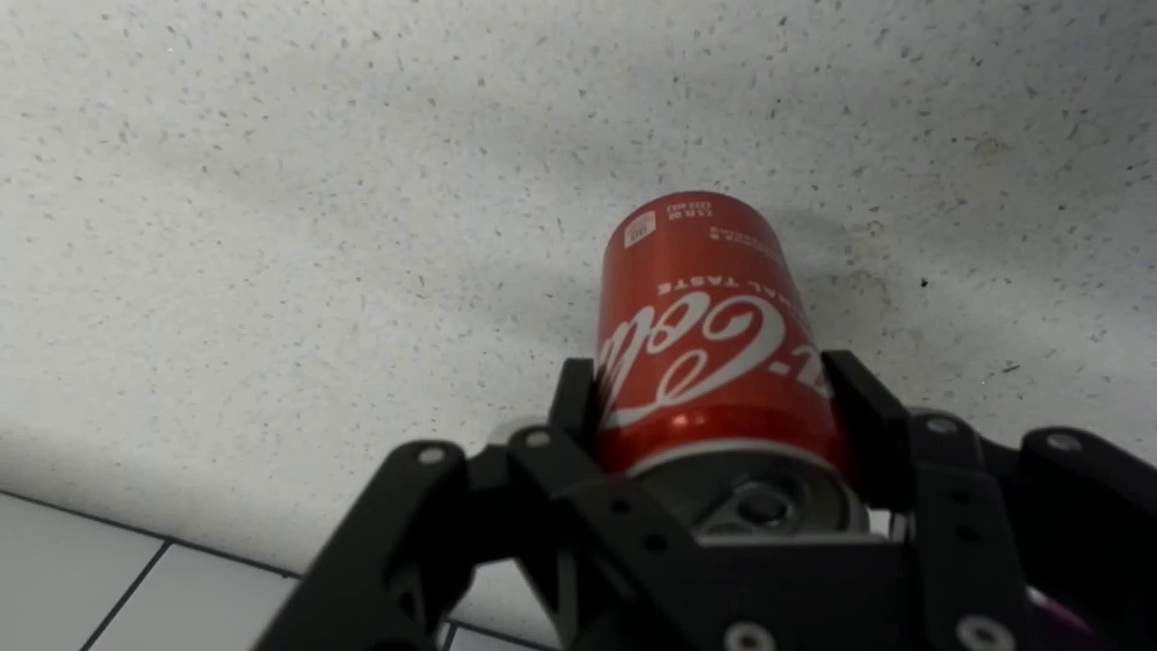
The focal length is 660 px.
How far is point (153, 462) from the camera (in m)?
0.405
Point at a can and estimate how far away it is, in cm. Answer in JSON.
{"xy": [717, 412], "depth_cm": 12.8}
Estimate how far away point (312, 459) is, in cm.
37.8
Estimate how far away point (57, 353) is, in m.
0.360
